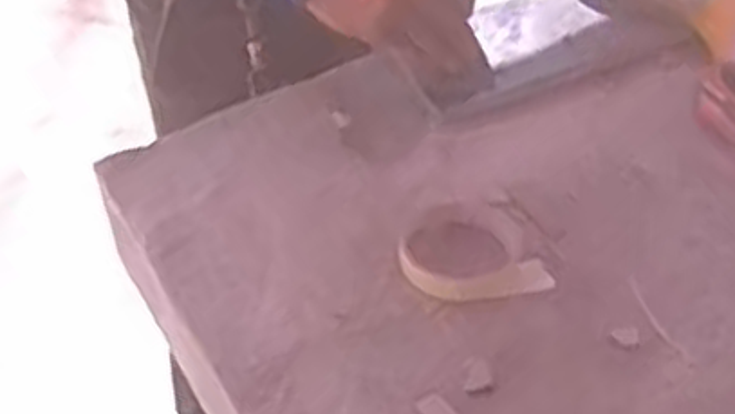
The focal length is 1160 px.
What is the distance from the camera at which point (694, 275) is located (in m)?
0.875

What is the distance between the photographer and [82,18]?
2.105 m

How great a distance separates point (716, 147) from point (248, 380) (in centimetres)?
43.0

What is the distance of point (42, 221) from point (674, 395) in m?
1.360

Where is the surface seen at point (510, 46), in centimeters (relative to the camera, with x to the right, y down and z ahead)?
(12.4, -13.9, 100.7)

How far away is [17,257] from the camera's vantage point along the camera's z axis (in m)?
1.931

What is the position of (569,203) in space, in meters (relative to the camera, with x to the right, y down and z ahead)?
(0.163, -0.003, 0.922)

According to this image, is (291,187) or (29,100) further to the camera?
(29,100)

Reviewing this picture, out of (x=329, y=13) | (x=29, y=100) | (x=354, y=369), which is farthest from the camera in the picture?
(x=29, y=100)

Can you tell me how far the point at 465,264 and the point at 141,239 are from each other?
0.804 feet

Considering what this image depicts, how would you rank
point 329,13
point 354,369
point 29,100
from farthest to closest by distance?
1. point 29,100
2. point 329,13
3. point 354,369

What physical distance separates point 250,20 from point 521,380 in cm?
44.1

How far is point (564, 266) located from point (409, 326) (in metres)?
0.130

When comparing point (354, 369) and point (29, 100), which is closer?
point (354, 369)

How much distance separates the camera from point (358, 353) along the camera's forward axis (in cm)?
83.9

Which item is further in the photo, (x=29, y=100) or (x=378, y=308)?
(x=29, y=100)

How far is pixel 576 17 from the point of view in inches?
40.94

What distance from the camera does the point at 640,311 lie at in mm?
856

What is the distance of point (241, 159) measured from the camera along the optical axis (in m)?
0.947

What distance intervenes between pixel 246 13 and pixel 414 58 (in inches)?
7.64

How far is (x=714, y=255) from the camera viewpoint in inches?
34.85

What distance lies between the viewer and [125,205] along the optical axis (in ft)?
3.016

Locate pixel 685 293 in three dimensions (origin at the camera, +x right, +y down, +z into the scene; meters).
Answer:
(0.242, 0.066, 0.864)
